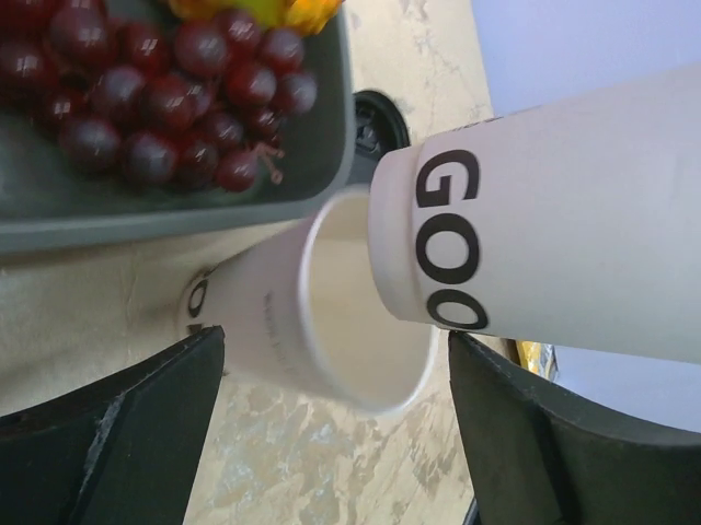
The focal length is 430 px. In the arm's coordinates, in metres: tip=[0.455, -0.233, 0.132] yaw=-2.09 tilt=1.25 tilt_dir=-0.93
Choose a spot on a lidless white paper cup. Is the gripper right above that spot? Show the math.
Lidless white paper cup: at (274, 317)
Where the gripper would land: (333, 336)
Error right in the image ≈ -0.010 m
Error up in the image ≈ 0.007 m
Image right, in the arm's axes = (cos(yaw), sin(yaw)) = (cos(-2.09), sin(-2.09)) = (-0.496, -0.868)
Image up, in the arm's axes = (-sin(yaw), cos(yaw)) = (0.868, -0.496)
Move = error right * image right + error up * image up = -0.010 * (-0.496, -0.868) + 0.007 * (0.868, -0.496) = (0.011, 0.005) m
New position = tip + move = (0.455, -0.233) + (0.011, 0.005) = (0.466, -0.228) m
Length of the move = sqrt(0.011^2 + 0.005^2) = 0.012 m
Lined up (within 0.02 m)? 0.012 < 0.02, so yes
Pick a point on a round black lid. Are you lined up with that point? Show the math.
Round black lid: at (378, 126)
Where the gripper would land: (333, 336)
Error right in the image ≈ 0.135 m
Error up in the image ≈ 0.171 m
Image right, in the arm's axes = (cos(yaw), sin(yaw)) = (cos(-2.09), sin(-2.09)) = (-0.496, -0.868)
Image up, in the arm's axes = (-sin(yaw), cos(yaw)) = (0.868, -0.496)
Move = error right * image right + error up * image up = 0.135 * (-0.496, -0.868) + 0.171 * (0.868, -0.496) = (0.081, -0.202) m
New position = tip + move = (0.455, -0.233) + (0.081, -0.202) = (0.536, -0.435) m
Length of the move = sqrt(0.081^2 + (-0.202)^2) = 0.218 m
Lined up (within 0.02 m)? 0.218 >= 0.02, so no
